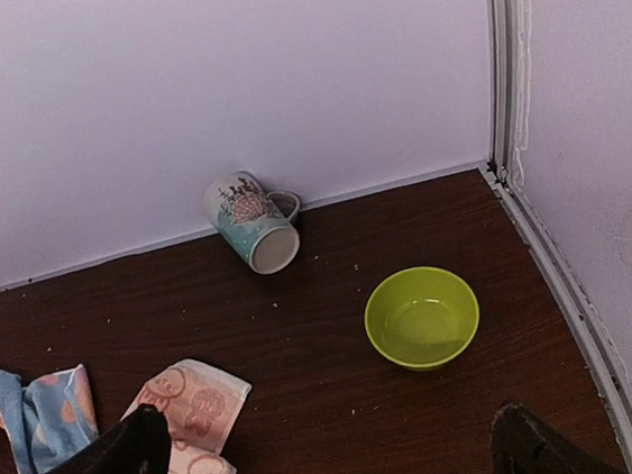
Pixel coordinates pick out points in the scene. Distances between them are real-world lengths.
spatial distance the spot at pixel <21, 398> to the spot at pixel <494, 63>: 854mm
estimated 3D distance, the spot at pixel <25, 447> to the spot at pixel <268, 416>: 368mm
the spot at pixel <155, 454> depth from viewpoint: 87mm
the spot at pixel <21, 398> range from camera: 422mm
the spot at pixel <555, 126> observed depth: 401mm
